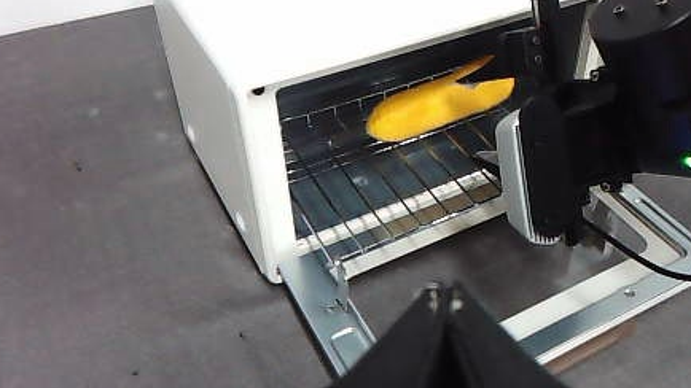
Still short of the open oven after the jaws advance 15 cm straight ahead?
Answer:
yes
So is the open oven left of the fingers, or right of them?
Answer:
left
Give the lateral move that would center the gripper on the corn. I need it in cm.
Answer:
left: 0.9 cm
